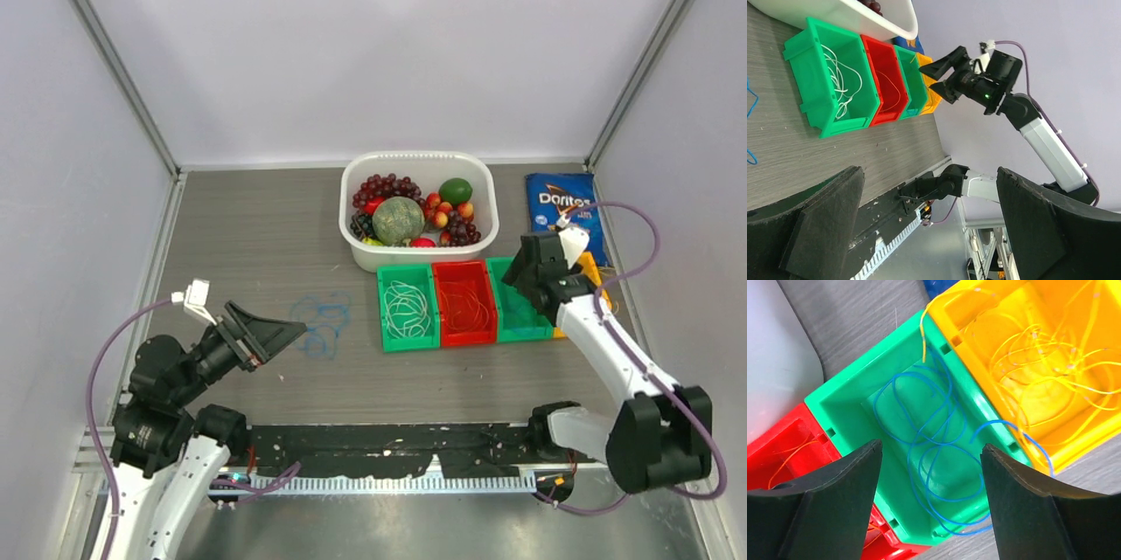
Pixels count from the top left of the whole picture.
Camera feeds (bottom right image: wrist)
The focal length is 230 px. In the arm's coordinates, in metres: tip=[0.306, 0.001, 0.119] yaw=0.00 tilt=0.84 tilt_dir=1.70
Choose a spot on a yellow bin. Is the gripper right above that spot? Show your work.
Yellow bin: at (981, 335)
Where the gripper would land: (945, 432)
Gap right in the image: about 0.036 m
Gap up in the image: about 0.101 m
Image right, in the arm's axes = (cos(yaw), sin(yaw)) = (cos(0.00), sin(0.00)) = (1.000, 0.000)
Image up, in the arm's axes = (-sin(yaw), cos(yaw)) = (0.000, 1.000)
Move = gap right * image right + gap up * image up = 0.036 * (1.000, 0.000) + 0.101 * (0.000, 1.000) = (0.036, 0.101) m
New position = tip + move = (0.306, 0.001) + (0.036, 0.101) = (0.342, 0.102) m
Length of the move = sqrt(0.036^2 + 0.101^2) = 0.107 m
Lined up (within 0.02 m)? 0.107 >= 0.02, so no
